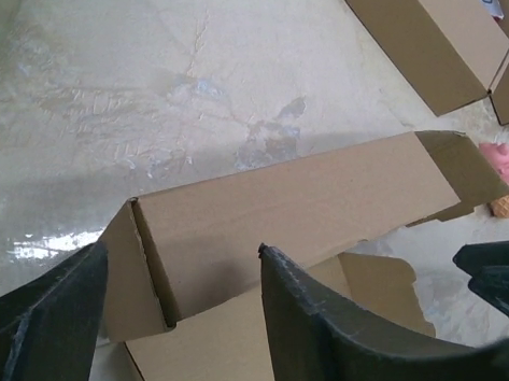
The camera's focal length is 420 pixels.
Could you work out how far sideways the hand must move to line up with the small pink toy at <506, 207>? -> right: 297 millimetres
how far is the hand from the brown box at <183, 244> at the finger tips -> about 8 millimetres
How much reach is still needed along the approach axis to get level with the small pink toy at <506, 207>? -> about 166 millimetres
